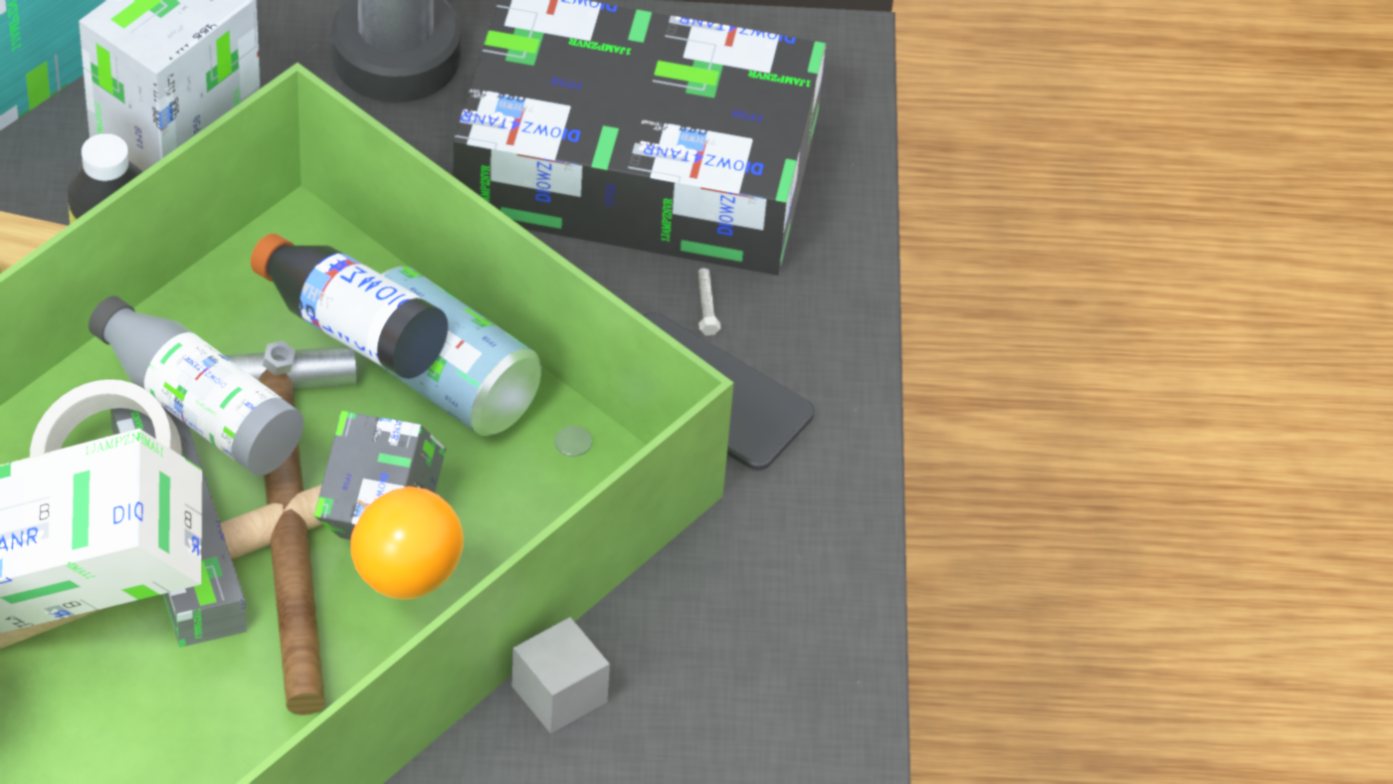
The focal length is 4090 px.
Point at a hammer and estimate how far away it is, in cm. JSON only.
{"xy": [295, 526], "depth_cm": 265.2}
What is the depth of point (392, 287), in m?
2.673
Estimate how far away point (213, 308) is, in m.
2.797
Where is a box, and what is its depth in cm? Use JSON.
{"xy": [641, 129], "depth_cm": 282.0}
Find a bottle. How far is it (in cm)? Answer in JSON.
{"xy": [200, 386], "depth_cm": 262.3}
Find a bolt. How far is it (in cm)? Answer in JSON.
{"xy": [708, 319], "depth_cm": 280.2}
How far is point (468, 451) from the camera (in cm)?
273.1
